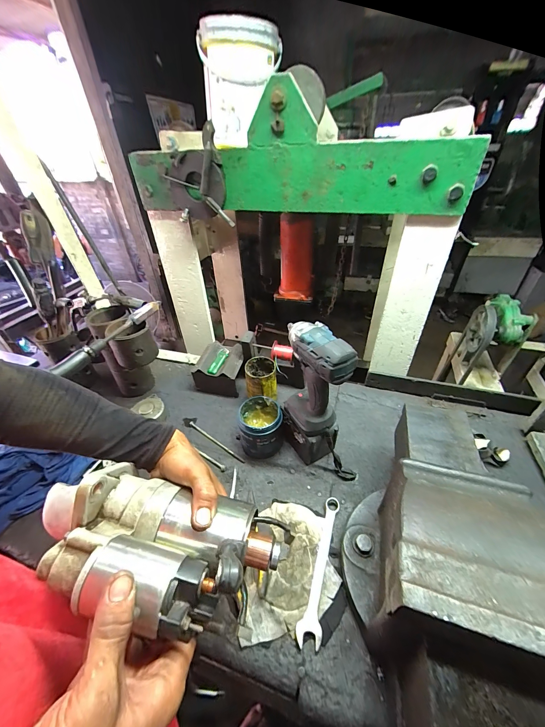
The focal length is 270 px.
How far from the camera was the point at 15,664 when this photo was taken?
0.702 feet

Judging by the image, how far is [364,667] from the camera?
0.35m

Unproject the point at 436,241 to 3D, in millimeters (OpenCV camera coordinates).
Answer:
(354, -262, 593)

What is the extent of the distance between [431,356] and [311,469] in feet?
7.95

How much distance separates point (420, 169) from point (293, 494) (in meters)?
0.66

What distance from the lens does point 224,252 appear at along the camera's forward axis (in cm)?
107.1

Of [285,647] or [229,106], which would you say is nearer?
[285,647]

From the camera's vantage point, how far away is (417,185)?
533mm

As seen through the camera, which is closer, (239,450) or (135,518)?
(135,518)

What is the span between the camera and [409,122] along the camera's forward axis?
55.7cm

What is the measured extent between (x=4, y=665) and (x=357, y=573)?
1.287 ft

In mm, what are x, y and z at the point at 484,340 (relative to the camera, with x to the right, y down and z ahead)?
(572, -61, 741)

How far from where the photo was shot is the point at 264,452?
581 millimetres

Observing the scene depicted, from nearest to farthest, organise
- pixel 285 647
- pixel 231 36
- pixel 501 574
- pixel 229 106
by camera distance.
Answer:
pixel 501 574
pixel 285 647
pixel 231 36
pixel 229 106

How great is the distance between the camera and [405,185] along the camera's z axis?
53.9cm

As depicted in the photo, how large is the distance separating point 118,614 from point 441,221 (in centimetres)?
74.9

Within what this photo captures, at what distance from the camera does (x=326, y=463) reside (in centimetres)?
57.9

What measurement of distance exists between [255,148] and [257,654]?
2.821 ft

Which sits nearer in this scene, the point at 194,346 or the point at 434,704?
the point at 434,704

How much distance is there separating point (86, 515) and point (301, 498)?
37.1 centimetres

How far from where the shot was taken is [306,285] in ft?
3.12

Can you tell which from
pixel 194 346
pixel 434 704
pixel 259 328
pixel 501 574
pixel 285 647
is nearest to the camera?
pixel 501 574

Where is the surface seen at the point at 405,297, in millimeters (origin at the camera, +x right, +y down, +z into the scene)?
(333, -166, 689)
